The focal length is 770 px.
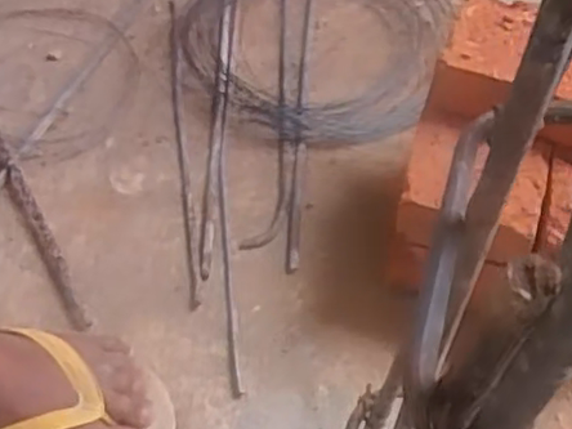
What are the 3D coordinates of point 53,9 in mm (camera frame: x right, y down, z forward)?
(-268, -239, 914)

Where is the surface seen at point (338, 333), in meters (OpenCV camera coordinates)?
(0.046, 0.101, 0.657)

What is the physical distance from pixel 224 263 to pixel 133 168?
15.2 centimetres

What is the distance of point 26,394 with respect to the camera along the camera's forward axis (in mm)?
571

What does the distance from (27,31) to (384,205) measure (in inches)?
18.36

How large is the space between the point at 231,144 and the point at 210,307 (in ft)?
0.61

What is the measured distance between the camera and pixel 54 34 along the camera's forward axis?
2.937ft

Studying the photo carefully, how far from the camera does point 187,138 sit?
78.8cm

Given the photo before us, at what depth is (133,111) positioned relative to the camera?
0.81 meters

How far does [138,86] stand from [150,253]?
0.21 metres

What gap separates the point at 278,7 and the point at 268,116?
0.19 meters

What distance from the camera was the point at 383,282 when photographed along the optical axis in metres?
0.68

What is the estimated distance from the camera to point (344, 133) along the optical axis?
0.79 m

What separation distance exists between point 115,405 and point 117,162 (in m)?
0.27

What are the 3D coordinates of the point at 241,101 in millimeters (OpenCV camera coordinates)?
(-45, -119, 806)

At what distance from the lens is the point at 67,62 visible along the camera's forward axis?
2.829 ft

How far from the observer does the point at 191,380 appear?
0.64 meters

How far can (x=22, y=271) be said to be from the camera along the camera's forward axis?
0.71 metres
